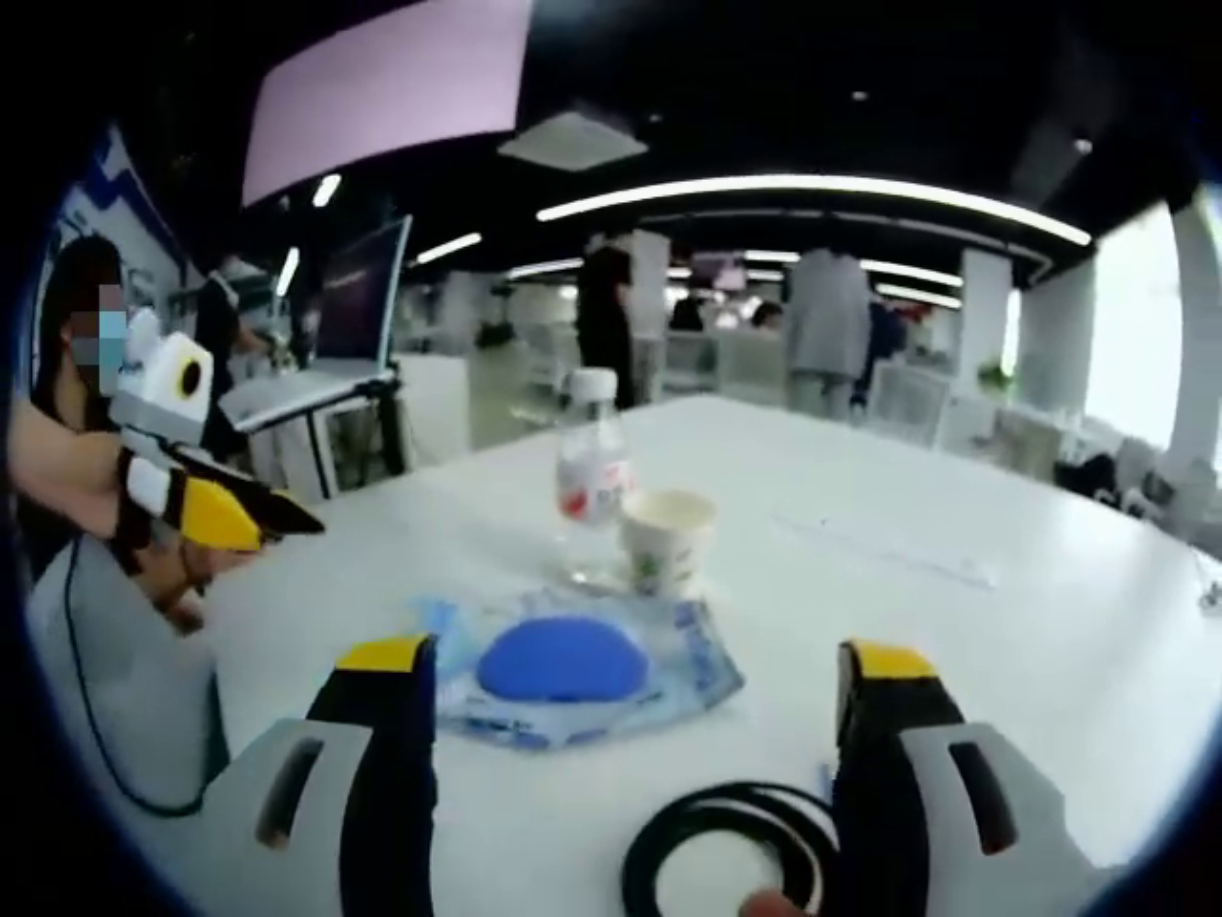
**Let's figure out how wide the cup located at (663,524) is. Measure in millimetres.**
About 63 mm.

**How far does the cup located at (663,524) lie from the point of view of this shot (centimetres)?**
It's about 28.5 cm away.

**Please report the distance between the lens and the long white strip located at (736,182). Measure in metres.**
It's 3.195 m away.

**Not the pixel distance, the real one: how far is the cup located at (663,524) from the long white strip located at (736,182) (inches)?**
Close to 165.3 in.

